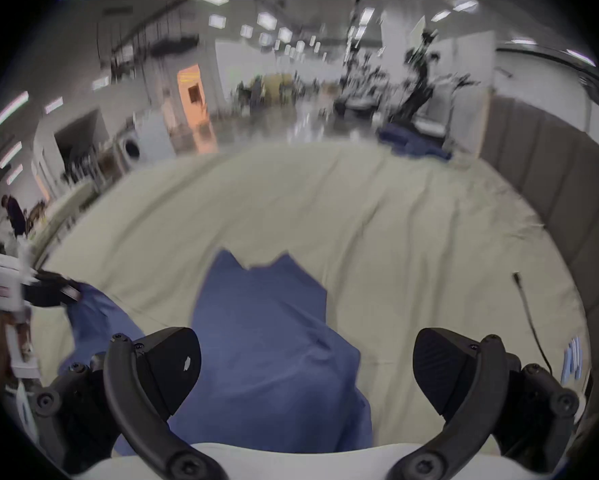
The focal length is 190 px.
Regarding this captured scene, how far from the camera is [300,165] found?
531 millimetres

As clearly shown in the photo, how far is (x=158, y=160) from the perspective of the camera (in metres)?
2.197

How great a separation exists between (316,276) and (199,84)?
8020 millimetres

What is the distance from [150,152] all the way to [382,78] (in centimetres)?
425.3

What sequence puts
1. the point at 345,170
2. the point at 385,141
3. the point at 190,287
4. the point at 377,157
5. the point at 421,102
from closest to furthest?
the point at 190,287 < the point at 345,170 < the point at 377,157 < the point at 385,141 < the point at 421,102

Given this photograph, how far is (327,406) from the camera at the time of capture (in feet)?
0.446

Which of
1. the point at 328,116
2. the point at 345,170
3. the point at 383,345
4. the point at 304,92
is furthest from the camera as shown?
the point at 304,92

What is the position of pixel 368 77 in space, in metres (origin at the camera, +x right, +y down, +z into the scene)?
(1.273, -3.062, 2.612)

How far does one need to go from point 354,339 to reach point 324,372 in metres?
0.049

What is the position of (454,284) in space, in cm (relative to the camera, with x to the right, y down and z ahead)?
(22.2, 6.4, 21.4)

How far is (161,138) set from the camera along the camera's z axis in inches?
83.91

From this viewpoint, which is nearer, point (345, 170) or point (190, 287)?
point (190, 287)

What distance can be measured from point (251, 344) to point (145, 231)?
393 millimetres

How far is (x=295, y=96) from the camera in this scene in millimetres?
5302

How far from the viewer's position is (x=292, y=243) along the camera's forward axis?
0.305 m

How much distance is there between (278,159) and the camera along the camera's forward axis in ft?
1.931

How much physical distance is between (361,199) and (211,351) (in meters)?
0.368

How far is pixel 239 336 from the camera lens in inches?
7.87

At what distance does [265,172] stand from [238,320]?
1.375 ft

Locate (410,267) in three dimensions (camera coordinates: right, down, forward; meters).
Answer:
(0.159, 0.040, 0.245)

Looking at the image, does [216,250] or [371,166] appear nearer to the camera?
[216,250]

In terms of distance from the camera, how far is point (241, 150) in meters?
0.708

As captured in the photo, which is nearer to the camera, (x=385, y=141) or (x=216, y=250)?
(x=216, y=250)
